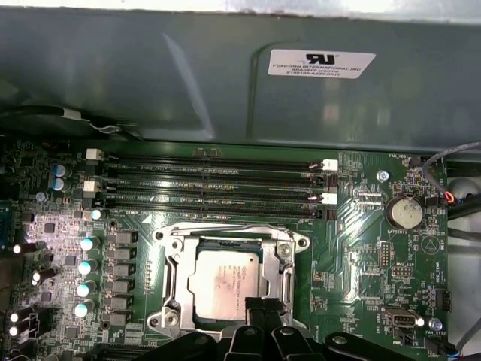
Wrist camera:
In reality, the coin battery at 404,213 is 2 centimeters wide.
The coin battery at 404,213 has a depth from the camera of 19 centimeters.
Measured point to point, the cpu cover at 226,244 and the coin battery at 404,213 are 12 centimeters apart.
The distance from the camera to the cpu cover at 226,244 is 19 centimeters.
